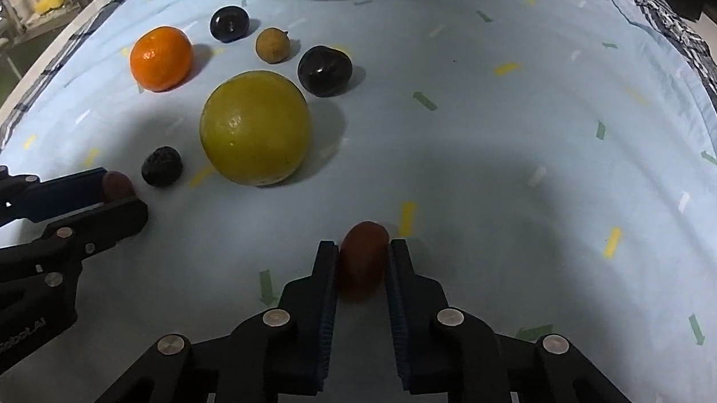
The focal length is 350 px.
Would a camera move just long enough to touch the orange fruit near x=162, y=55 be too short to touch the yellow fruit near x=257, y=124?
no
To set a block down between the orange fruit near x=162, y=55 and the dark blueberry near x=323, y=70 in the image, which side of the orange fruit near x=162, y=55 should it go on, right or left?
right
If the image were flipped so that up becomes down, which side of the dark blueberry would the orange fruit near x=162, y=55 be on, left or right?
left
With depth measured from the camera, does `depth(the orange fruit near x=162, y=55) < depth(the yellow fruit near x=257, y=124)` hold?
no
